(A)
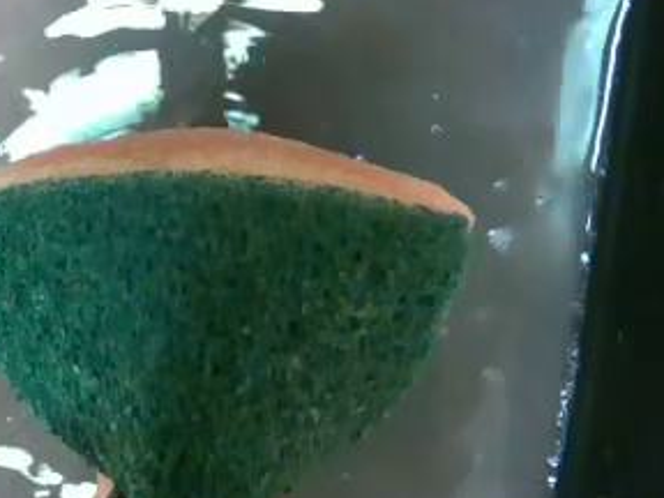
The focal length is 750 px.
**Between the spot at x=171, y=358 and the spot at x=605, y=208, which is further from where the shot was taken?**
The spot at x=605, y=208, by depth.

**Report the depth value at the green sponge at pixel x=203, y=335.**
Somewhere near 7.0 cm.

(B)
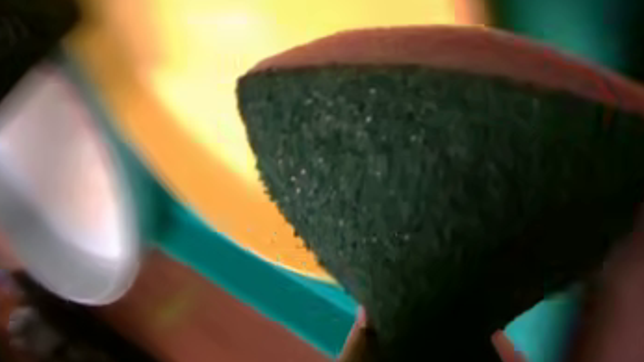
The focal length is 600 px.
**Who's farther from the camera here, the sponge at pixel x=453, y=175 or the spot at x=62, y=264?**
Probably the spot at x=62, y=264.

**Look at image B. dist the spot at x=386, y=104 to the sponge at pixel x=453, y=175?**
The distance is about 1.1 cm.

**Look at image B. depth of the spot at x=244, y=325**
35.0 cm from the camera.

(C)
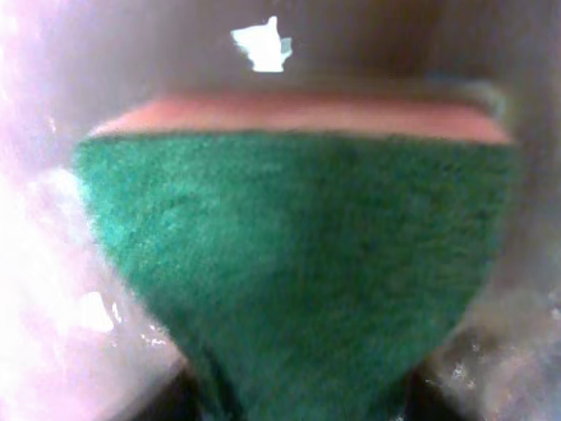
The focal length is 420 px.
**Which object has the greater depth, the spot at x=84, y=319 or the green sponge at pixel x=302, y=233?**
I think the spot at x=84, y=319.

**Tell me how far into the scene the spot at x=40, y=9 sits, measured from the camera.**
7.1 cm from the camera.

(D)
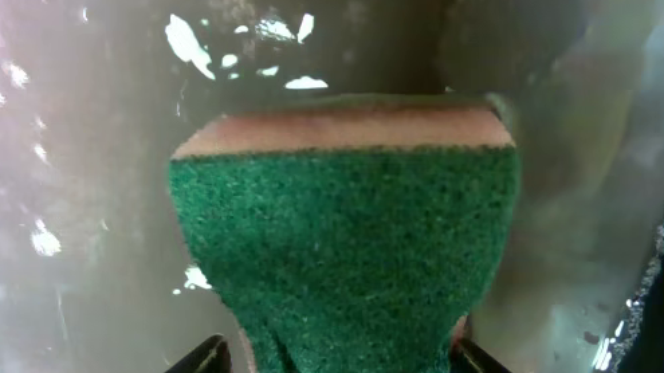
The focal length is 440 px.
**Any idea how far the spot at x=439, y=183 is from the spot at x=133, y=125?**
I get 6.5 cm.

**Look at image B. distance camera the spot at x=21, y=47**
I'd say 23.6 cm.

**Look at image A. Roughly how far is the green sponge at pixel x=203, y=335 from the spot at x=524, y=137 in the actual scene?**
Somewhere around 12.4 cm.

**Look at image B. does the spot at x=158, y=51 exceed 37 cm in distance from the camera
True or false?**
False

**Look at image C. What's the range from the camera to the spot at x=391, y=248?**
It's roughly 6.8 cm from the lens.

